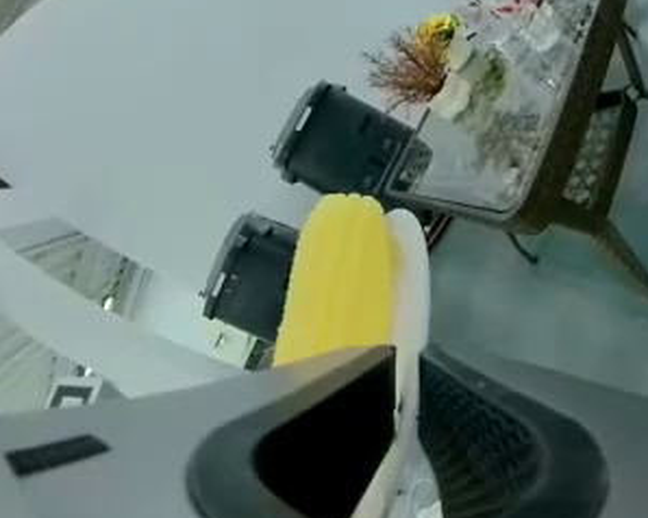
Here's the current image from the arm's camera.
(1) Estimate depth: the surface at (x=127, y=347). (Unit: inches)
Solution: Approximately 67.0 inches.
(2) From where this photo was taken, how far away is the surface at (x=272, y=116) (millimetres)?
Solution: Approximately 2102 millimetres.
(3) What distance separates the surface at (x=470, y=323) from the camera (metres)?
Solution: Approximately 1.328 metres.
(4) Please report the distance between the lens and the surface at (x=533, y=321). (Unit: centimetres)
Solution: Approximately 100.6 centimetres.
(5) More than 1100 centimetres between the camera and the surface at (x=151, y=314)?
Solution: No.
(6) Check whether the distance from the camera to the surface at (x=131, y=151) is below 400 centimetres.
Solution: Yes.
